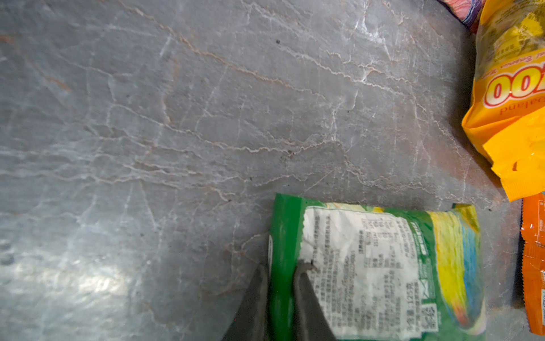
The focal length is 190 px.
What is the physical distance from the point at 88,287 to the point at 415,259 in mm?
141

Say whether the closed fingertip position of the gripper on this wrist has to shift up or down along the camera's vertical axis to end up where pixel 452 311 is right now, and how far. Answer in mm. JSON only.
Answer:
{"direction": "down", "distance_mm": 21}

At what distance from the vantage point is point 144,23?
8.0 centimetres

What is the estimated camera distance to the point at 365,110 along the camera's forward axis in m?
0.126

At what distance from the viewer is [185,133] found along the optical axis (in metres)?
0.085

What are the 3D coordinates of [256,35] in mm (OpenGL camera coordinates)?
(-12, 61, -98)

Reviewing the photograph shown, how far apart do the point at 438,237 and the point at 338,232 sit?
0.061 meters

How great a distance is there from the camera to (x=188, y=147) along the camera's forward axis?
0.086 m

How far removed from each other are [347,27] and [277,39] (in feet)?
0.167

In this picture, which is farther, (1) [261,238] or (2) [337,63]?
(2) [337,63]

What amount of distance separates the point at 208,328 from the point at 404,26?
0.213 metres

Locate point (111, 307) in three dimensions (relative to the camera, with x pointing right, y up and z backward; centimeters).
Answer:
(-6.5, -5.2, -7.4)

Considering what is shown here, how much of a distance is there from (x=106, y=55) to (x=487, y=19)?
0.832 feet

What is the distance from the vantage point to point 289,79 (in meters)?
0.105

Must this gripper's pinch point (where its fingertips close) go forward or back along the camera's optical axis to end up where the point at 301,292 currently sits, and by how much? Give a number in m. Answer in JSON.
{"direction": "back", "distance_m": 0.025}

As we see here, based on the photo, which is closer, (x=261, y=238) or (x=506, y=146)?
(x=261, y=238)

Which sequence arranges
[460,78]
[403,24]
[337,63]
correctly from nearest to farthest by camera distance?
1. [337,63]
2. [403,24]
3. [460,78]

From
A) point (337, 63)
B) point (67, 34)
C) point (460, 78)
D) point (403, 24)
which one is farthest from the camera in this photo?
point (460, 78)

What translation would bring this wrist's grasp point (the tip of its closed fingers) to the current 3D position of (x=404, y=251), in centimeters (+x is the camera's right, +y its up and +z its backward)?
(6.3, 1.0, -0.1)

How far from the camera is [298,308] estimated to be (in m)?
0.064

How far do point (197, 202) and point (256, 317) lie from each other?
0.049 m

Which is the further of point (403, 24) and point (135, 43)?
point (403, 24)

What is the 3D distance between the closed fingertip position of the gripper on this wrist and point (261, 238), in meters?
0.018

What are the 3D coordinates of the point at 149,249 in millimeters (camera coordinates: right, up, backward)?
(-54, -33, -79)

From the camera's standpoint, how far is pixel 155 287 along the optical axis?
0.262 feet

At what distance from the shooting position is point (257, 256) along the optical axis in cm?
9.7

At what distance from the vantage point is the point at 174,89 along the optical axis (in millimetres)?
84
